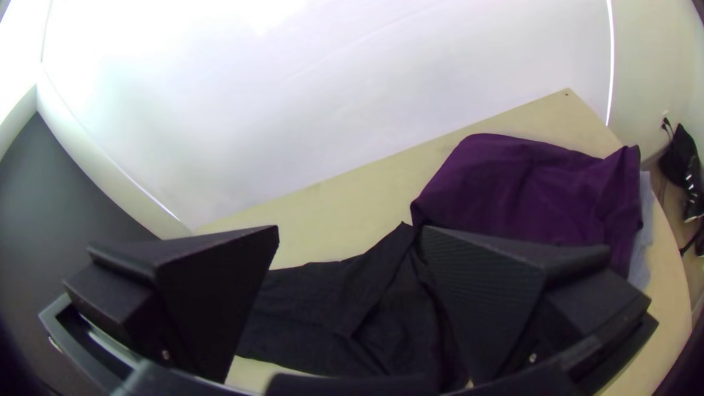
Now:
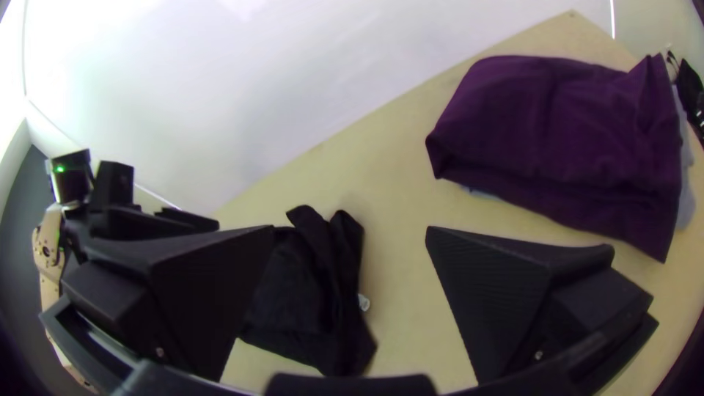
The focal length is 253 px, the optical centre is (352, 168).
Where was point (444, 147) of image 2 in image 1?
[424, 213]
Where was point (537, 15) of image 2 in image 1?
[536, 88]
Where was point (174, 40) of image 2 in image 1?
[198, 58]
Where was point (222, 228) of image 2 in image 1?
hidden
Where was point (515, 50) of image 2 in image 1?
[507, 126]
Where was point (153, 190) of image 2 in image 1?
[148, 190]
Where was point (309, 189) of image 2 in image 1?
[301, 224]
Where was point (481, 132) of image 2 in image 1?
[457, 205]
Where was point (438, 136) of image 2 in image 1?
[421, 203]
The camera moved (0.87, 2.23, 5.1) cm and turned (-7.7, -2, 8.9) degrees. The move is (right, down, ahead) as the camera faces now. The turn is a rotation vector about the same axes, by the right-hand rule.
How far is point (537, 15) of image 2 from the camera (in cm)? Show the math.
In image 1: (536, 88)
Lens distortion: too large to triangulate
Depth by eye ≈ 37.5 cm
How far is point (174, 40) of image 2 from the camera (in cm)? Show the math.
In image 1: (198, 58)
Lens distortion: too large to triangulate
Depth by eye ≈ 42.3 cm
